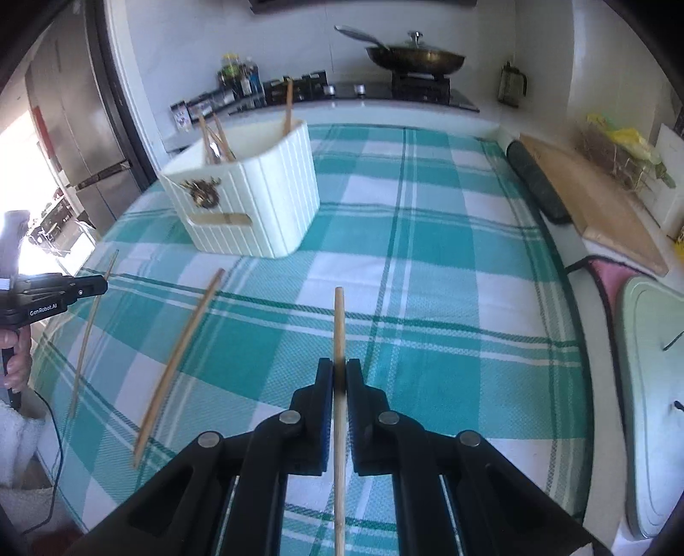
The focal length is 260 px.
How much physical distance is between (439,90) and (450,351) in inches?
31.11

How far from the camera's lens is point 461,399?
0.182 meters

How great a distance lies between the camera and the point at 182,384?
210mm

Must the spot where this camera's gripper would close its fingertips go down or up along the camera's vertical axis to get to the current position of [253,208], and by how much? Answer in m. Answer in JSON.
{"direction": "up", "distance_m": 0.121}

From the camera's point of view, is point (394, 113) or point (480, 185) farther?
point (394, 113)

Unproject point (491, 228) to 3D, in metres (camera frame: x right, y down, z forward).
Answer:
(0.202, -0.089, 0.294)

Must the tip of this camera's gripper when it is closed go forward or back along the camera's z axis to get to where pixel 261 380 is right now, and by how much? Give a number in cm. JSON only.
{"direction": "forward", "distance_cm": 8.1}

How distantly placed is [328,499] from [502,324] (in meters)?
0.214

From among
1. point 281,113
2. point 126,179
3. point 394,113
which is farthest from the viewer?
point 126,179

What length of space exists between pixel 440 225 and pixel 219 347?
0.951ft

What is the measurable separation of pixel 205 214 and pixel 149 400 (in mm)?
212

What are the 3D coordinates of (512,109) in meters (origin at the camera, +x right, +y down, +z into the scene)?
(0.604, -0.644, 0.582)

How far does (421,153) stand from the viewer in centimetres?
44.0

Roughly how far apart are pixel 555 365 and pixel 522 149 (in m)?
0.388

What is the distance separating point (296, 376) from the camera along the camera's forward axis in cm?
21.2

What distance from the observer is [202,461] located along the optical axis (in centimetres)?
5.0

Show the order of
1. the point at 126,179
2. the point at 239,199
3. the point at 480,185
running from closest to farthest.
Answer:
the point at 239,199 < the point at 480,185 < the point at 126,179

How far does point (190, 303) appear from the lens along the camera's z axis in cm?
27.0

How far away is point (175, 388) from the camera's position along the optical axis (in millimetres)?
207

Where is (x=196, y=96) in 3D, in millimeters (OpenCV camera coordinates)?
(-569, -799, 708)

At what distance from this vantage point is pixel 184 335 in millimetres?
238

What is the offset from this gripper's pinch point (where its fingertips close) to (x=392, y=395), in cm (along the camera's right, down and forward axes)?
(4.2, 4.2, 6.4)

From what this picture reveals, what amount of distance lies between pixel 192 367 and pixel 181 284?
122 millimetres

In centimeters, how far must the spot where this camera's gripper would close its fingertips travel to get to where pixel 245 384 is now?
12.1

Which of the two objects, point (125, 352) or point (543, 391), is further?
point (125, 352)

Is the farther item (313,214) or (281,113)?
(281,113)

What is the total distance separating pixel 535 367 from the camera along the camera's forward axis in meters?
0.183
